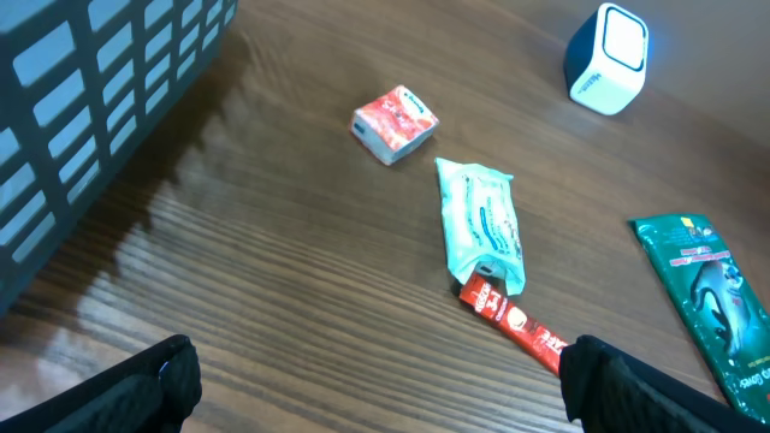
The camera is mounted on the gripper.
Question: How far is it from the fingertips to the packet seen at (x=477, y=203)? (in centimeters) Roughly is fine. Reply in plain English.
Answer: The separation between the fingertips and the packet seen at (x=477, y=203) measures 26 cm.

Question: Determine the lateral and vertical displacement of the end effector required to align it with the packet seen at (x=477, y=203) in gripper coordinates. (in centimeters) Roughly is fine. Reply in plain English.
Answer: The in-plane displacement from the gripper axis to the packet seen at (x=477, y=203) amounts to 8 cm to the right and 6 cm down.

